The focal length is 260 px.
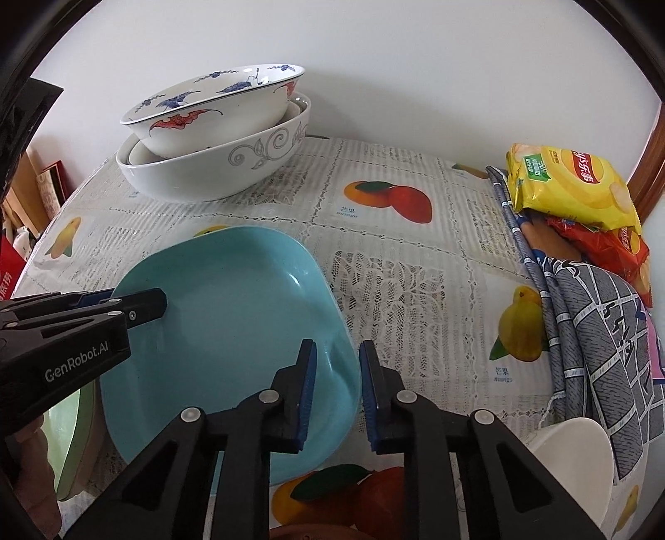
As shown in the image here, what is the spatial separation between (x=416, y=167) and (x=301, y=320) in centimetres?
22.8

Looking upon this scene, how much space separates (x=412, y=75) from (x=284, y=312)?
11.88 inches

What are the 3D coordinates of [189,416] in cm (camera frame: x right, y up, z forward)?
(-4.5, -4.0, 6.0)

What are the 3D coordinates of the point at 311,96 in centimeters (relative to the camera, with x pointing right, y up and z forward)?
(-3.4, 23.6, 26.1)

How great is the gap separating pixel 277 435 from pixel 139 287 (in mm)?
138

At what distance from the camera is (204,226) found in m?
0.18

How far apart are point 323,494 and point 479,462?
9.0 centimetres

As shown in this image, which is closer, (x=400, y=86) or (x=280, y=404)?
(x=280, y=404)

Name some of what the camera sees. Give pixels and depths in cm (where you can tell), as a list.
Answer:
- plate (233,315): 14.1 cm
- grey checked cloth (599,332)
- white bowl (573,461)

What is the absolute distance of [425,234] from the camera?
202 millimetres

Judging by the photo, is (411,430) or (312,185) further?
(312,185)

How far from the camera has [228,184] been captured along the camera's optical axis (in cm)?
17.2

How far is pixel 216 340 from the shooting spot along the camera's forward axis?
0.13 metres

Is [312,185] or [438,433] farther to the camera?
[312,185]

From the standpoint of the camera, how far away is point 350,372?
0.11 m

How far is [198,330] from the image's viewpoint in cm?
13.5

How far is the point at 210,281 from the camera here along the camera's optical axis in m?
0.15

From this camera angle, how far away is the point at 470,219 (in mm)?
223
